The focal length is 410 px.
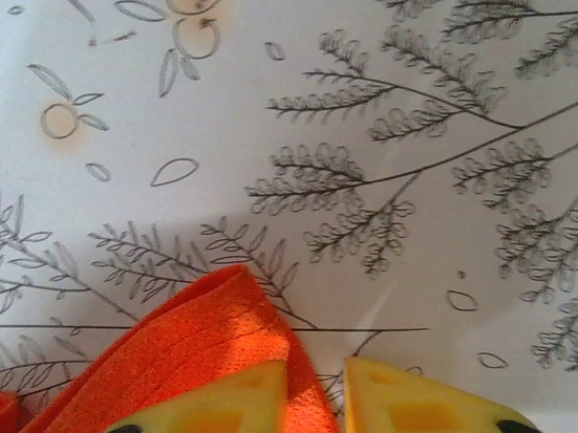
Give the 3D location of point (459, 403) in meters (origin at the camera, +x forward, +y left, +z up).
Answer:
(0.067, -0.029, -0.031)

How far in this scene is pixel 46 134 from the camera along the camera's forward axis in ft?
0.317

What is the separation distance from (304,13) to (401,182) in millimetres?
40

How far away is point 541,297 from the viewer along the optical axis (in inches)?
3.28

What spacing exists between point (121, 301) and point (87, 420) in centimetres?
2.7

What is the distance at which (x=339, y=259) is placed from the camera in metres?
0.089

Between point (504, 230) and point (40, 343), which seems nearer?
point (504, 230)

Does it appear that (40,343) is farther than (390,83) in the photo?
Yes

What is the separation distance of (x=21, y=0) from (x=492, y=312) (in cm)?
12.4

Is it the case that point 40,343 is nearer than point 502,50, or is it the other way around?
point 502,50

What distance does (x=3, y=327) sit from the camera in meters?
0.105

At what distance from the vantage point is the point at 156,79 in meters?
0.091

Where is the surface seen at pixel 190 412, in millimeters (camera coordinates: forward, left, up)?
(70, 17, -34)

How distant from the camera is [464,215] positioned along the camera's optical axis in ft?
0.275

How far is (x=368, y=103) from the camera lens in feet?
0.277

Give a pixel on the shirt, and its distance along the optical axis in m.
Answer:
[183, 348], 0.093 m

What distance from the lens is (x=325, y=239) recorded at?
0.089 meters

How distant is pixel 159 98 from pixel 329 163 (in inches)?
1.57
